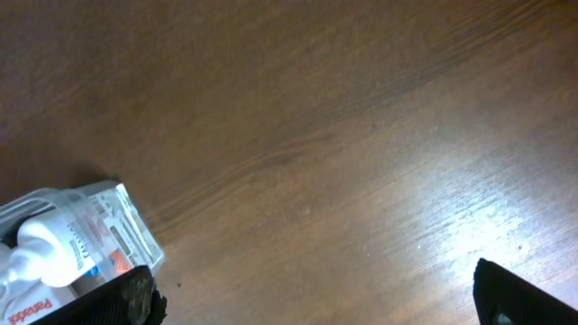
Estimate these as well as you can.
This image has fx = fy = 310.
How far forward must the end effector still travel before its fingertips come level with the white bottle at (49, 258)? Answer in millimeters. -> About 119 mm.
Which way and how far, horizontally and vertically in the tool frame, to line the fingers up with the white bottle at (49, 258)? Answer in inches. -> Left by 8 in, down by 4 in.
